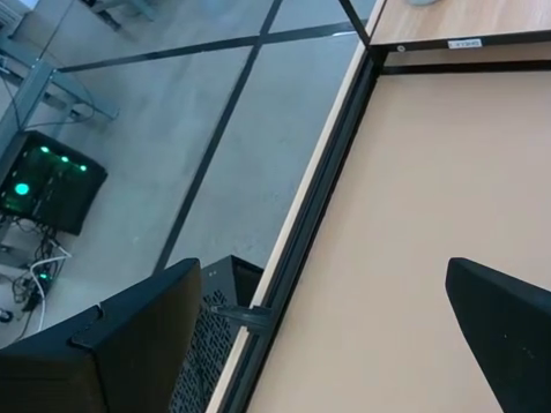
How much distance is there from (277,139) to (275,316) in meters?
1.23

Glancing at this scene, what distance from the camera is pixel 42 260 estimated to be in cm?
213.7

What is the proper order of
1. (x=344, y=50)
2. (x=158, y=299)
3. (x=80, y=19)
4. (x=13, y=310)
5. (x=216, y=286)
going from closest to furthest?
(x=158, y=299)
(x=216, y=286)
(x=344, y=50)
(x=13, y=310)
(x=80, y=19)

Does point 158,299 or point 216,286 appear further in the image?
point 216,286

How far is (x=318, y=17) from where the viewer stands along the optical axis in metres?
1.77

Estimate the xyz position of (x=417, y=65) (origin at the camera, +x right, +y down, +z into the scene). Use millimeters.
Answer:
(162, -161, 420)

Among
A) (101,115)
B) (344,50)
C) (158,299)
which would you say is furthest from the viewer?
(101,115)

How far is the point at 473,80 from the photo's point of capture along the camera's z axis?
1.232 ft

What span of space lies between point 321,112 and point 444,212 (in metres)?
1.19

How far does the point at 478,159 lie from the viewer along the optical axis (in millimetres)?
344

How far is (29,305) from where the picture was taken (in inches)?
79.35

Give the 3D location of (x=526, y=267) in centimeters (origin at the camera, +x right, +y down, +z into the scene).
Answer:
(20.2, 4.9, 29.1)

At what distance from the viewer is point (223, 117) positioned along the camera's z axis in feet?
6.01

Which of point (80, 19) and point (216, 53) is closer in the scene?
point (216, 53)

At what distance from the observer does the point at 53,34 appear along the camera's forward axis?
3682 millimetres

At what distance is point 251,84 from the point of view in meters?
1.83

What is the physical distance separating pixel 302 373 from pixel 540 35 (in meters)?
0.36

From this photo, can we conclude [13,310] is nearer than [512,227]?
No

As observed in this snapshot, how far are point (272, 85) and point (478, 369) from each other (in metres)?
1.62

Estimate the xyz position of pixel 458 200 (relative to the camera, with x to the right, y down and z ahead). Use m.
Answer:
(0.171, -0.006, 0.344)

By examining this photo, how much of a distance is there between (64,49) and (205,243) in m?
3.14

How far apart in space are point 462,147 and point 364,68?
0.14 m

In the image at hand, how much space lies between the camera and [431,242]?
13.51 inches
